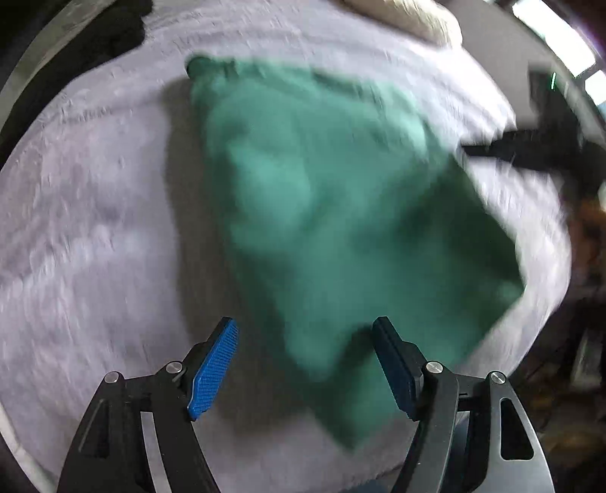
1. Guess how far the spot at 278,188 is from the lens.
16.2 cm.
2. What's the z-distance of the spot at 248,410 from the camera?
17.0 cm.
3. What's the camera depth reading for the spot at 291,388?
18.1 cm.
